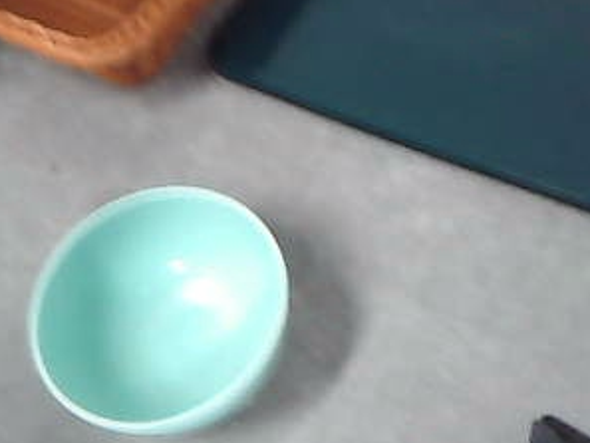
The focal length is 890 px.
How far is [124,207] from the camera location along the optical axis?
16.78 inches

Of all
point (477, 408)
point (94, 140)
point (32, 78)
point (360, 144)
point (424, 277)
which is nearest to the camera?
point (477, 408)

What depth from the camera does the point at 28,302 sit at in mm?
473

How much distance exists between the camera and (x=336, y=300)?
0.44 m

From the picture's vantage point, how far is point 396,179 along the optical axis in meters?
0.47

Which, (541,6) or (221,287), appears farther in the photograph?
(541,6)

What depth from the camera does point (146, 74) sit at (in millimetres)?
522

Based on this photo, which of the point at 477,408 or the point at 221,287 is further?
the point at 221,287

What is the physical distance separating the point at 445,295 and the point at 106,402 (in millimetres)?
167

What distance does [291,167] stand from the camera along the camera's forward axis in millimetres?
487

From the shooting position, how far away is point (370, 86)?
0.50 metres

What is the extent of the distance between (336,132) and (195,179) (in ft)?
0.27

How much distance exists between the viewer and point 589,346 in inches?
16.13

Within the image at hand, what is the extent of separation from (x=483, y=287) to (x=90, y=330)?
189mm

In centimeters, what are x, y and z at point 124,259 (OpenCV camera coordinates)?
(-8.5, 1.9, 44.1)

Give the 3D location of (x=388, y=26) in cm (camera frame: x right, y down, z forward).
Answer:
(5.2, -11.1, 51.9)

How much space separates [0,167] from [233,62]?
153mm

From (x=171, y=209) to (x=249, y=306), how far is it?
0.201 feet

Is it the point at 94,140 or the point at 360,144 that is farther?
the point at 94,140

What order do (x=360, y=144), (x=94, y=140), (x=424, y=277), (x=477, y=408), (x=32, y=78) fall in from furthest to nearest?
1. (x=32, y=78)
2. (x=94, y=140)
3. (x=360, y=144)
4. (x=424, y=277)
5. (x=477, y=408)

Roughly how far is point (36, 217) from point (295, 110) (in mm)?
159

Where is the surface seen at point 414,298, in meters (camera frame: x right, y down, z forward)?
(0.056, 0.037, 0.436)

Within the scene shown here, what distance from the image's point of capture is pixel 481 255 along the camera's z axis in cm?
44.1
